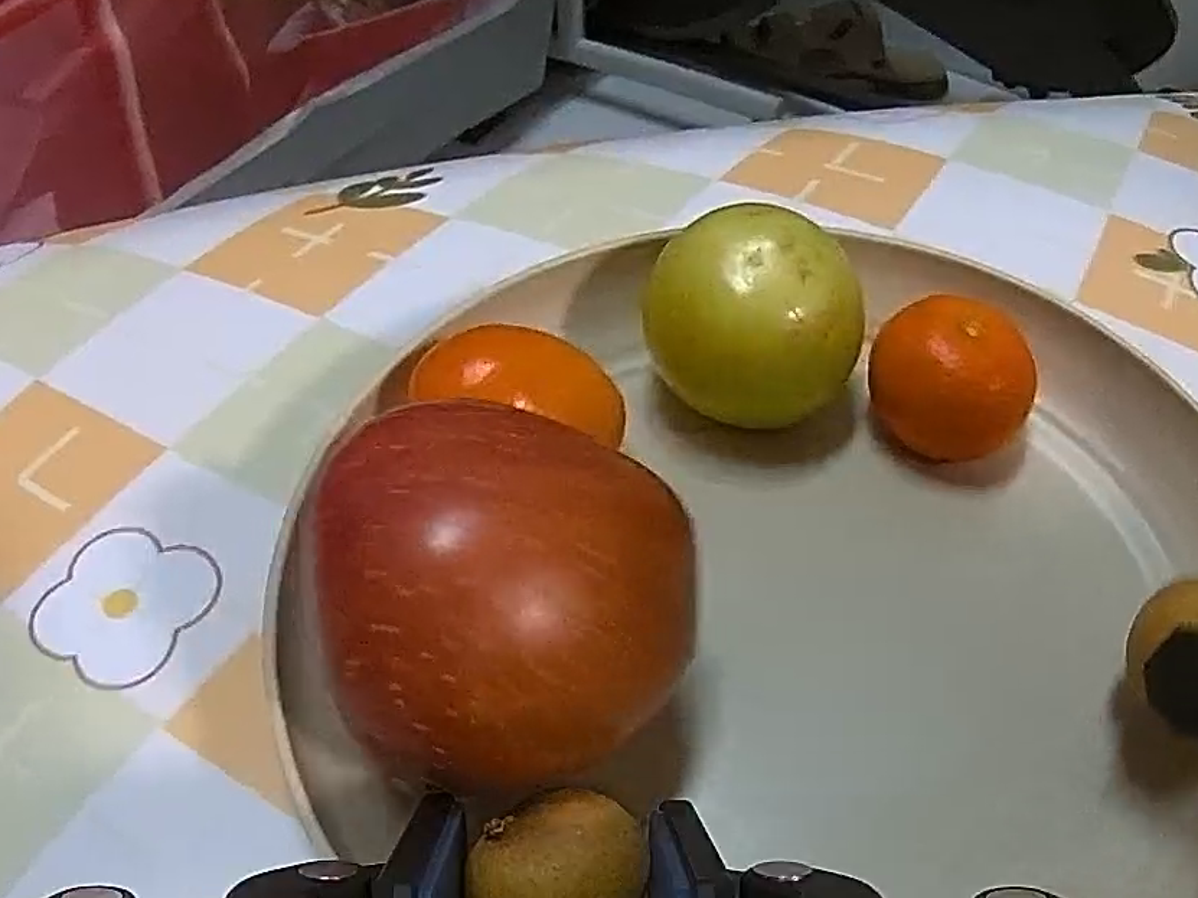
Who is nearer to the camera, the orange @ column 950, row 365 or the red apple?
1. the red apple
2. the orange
1
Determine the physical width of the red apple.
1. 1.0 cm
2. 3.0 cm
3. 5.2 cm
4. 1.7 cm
3
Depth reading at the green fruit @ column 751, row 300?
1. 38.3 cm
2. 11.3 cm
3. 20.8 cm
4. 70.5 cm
3
